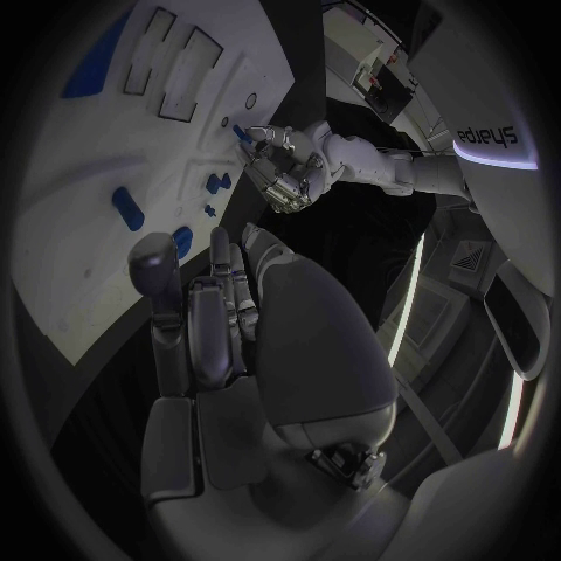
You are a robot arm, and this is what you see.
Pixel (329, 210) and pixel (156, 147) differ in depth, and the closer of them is pixel (156, 147).
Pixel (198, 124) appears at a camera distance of 13.9 cm.
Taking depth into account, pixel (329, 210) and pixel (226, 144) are 96.7 cm apart.
